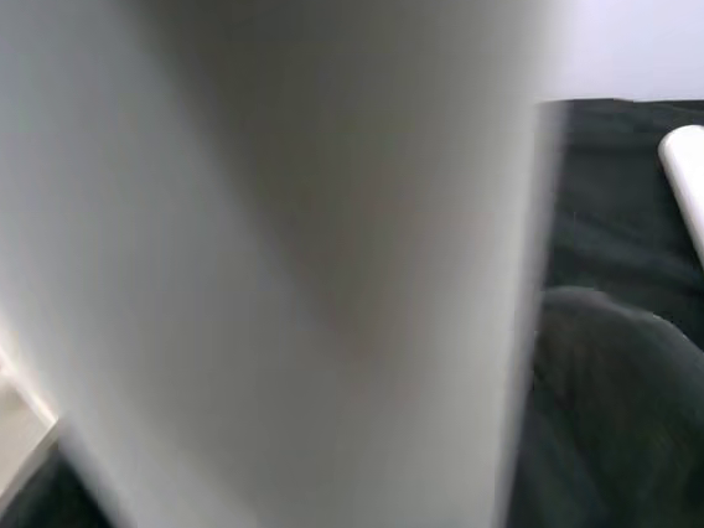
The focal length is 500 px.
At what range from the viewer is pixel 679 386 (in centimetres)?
6.7

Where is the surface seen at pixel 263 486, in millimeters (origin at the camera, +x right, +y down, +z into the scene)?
(-17, 41, 92)

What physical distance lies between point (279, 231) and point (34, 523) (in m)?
0.073

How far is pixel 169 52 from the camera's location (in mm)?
116

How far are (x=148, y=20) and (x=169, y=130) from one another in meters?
0.026

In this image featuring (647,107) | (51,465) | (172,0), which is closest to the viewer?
(51,465)

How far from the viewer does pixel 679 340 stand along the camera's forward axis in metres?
0.072

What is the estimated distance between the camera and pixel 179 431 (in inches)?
3.84

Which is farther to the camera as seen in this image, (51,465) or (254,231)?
(254,231)

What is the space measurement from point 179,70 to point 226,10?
18 millimetres

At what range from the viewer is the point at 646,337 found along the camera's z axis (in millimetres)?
73

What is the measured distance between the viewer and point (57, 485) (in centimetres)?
6.5

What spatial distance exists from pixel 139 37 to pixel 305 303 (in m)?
0.074

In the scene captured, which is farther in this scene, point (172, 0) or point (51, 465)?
point (172, 0)

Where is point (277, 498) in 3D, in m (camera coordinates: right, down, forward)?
(-0.014, 0.043, 0.091)

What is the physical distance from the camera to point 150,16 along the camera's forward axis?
0.115 meters

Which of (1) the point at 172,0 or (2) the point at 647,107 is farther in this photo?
(2) the point at 647,107

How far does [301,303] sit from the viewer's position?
11.3 cm

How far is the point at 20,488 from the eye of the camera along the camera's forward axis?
0.063 m

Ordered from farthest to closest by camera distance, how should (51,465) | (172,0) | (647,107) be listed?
(647,107), (172,0), (51,465)

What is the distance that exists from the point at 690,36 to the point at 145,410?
401mm

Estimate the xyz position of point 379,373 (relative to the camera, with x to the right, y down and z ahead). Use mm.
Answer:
(6, 23, 104)
